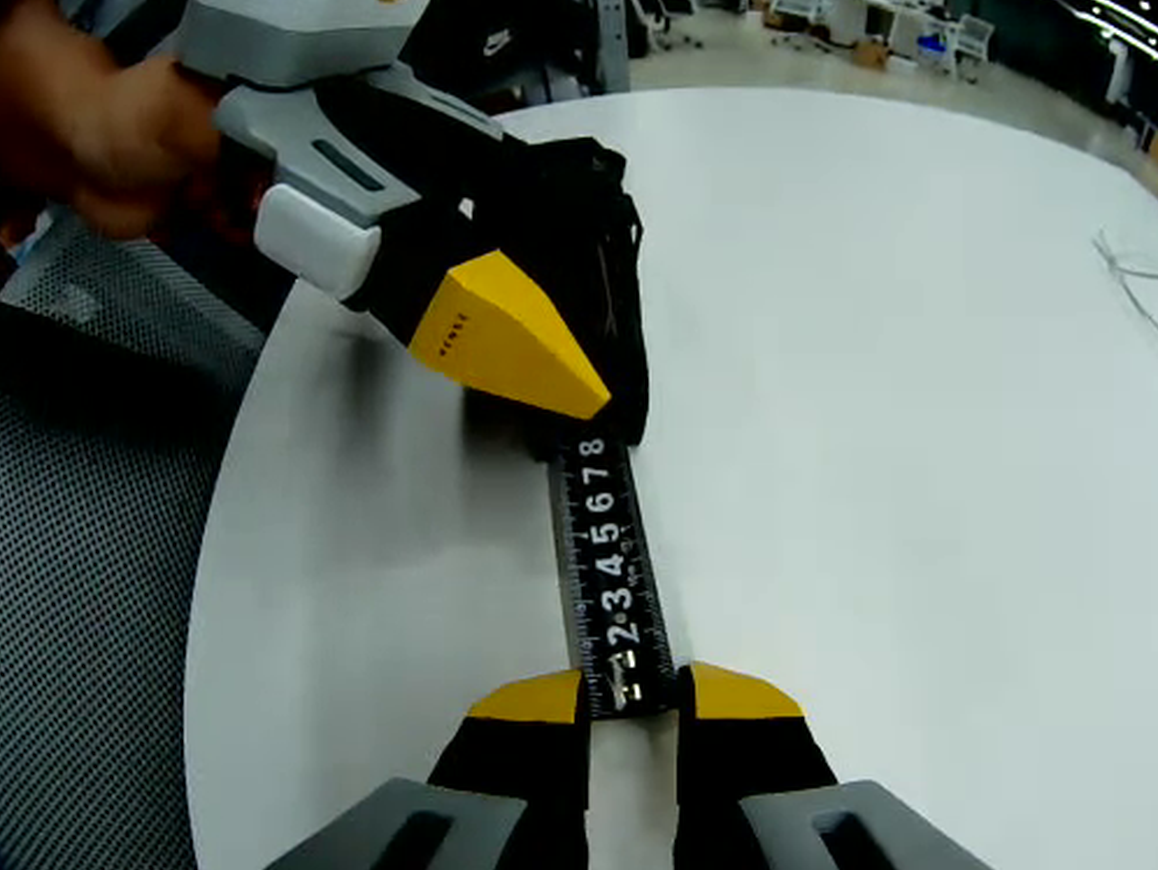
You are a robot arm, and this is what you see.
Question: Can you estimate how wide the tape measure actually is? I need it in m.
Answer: 0.022 m

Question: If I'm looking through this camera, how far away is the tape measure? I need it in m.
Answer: 0.115 m

